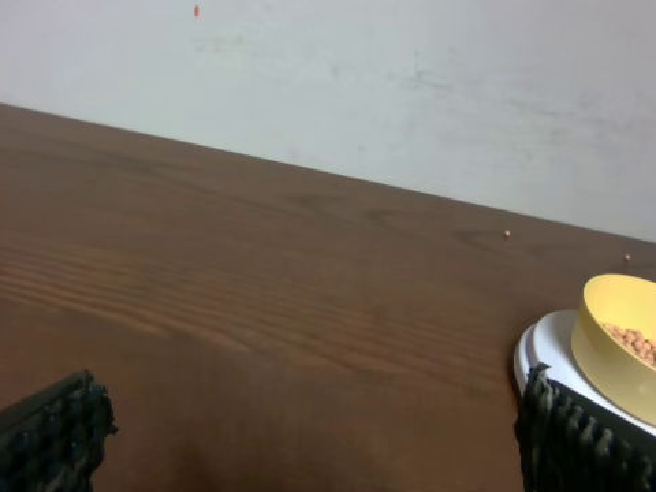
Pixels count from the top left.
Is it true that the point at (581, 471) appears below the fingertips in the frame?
yes
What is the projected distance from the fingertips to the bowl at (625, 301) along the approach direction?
around 215 mm
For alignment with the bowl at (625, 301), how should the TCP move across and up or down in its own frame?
right 237 mm and down 114 mm
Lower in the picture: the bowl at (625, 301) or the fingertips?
the fingertips
